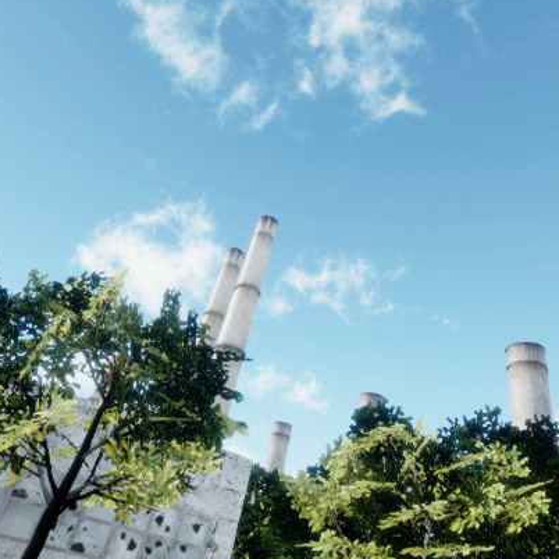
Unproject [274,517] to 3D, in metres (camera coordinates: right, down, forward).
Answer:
(-0.26, 12.70, 22.52)

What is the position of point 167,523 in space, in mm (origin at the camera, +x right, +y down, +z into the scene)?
(-6570, 14556, 25240)

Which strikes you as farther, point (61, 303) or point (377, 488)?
point (61, 303)

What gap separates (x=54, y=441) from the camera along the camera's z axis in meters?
16.8

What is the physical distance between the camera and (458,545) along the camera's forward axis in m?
8.68

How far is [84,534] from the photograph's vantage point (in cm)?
2471

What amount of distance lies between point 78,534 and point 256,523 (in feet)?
37.4

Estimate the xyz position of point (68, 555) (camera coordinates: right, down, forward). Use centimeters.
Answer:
(-760, 1011, 1548)

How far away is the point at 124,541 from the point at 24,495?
12.2 meters

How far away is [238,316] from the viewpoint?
37.2 m

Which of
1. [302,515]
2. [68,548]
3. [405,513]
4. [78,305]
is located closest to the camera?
[405,513]

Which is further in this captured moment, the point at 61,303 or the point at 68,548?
the point at 68,548

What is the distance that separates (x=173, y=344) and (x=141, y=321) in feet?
4.32

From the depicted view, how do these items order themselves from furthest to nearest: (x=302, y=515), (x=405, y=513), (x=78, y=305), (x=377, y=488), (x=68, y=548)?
(x=68, y=548) → (x=78, y=305) → (x=302, y=515) → (x=377, y=488) → (x=405, y=513)

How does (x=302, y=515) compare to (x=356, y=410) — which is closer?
(x=356, y=410)

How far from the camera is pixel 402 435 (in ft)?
30.3

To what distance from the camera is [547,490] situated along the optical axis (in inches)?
409

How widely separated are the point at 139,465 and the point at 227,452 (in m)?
9.60

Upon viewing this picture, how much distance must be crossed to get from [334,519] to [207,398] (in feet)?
15.4

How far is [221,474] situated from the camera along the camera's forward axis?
19.6 metres

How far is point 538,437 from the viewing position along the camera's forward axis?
14.1m

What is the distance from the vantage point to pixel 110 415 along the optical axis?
46.5 feet

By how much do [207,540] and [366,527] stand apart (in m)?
9.48
